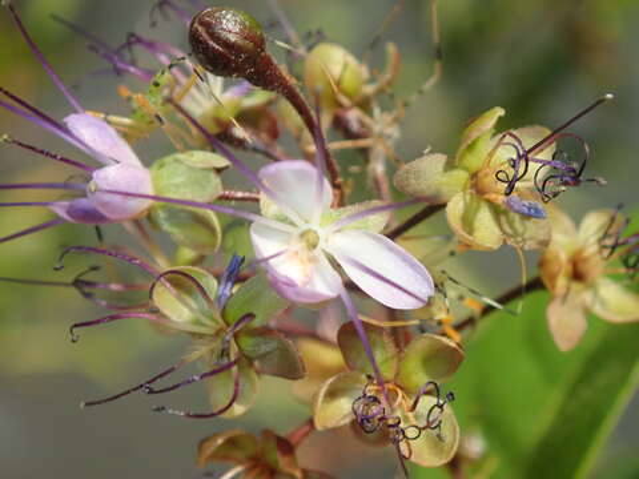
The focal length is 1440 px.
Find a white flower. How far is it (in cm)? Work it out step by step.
Position in the image: (328, 242)
Opposite edges: (262, 201), (422, 305)
Size in pixels = √((422 - 262)² + (305 - 201)²) = 191 px
Physical size ≈ 1.3 cm
Distance = focal length × physical size / size in pixels = 1440 × 1.3 / 191 = 9.8 cm
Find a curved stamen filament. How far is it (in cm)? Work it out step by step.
Position in the image: (208, 208)
Opposite edges: (100, 189), (294, 228)
Size in pixels = √((294 - 100)² + (228 - 189)²) = 198 px
Physical size ≈ 1.3 cm
Distance = focal length × physical size / size in pixels = 1440 × 1.3 / 198 = 9.5 cm
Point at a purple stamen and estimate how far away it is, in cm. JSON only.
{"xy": [364, 339], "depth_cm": 9.5}
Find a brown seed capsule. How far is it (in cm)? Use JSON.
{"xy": [230, 44], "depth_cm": 9.4}
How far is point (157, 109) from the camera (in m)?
0.105
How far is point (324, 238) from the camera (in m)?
0.097
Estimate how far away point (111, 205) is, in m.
0.098
